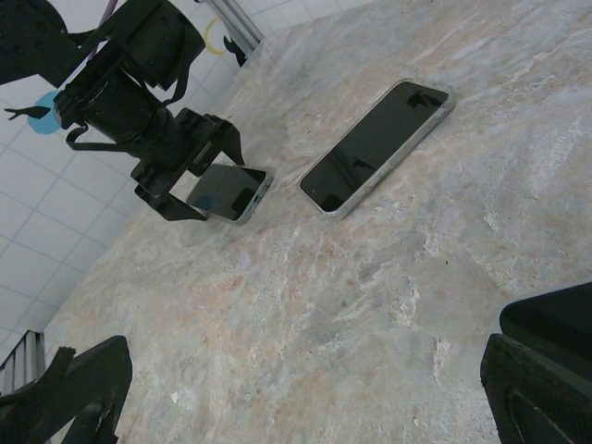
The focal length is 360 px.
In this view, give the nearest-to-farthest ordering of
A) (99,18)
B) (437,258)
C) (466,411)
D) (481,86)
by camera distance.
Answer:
(466,411)
(437,258)
(481,86)
(99,18)

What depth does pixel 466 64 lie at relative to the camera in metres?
0.324

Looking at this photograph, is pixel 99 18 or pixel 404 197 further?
pixel 99 18

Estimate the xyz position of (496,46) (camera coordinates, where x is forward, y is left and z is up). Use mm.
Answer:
(313, -172, 153)

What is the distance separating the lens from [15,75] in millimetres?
261

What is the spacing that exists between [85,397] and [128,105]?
0.294 metres

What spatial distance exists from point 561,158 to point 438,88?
127 mm

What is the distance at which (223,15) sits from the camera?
28.80 inches

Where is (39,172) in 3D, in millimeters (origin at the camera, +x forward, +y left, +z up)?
(624, 454, 87)

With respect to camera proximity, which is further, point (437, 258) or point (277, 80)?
point (277, 80)

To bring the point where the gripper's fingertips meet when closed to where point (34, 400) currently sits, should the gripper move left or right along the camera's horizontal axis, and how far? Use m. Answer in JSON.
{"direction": "left", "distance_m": 0.049}

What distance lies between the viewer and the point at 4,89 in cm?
57.2

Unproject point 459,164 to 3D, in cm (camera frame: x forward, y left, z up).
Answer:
(27.2, -12.0, 4.4)

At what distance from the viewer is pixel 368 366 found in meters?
0.232

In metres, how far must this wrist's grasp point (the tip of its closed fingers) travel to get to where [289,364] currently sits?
0.190

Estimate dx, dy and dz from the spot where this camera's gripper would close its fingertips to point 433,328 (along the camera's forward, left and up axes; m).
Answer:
(0.124, -0.079, -0.030)

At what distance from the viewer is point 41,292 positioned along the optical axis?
669 mm

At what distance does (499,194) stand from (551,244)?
4.8cm

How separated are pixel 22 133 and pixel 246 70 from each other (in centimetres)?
39.9

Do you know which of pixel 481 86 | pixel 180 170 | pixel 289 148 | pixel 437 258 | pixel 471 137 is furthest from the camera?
pixel 289 148

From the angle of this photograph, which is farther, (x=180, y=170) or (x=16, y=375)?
(x=16, y=375)

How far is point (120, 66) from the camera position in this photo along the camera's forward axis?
0.300 meters

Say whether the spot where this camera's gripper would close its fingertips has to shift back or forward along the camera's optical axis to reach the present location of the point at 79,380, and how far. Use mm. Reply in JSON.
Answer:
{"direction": "back", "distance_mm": 21}

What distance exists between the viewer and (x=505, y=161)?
249mm

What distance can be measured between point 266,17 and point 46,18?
53.2cm

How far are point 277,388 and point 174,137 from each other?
251 mm

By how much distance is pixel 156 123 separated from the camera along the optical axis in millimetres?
340
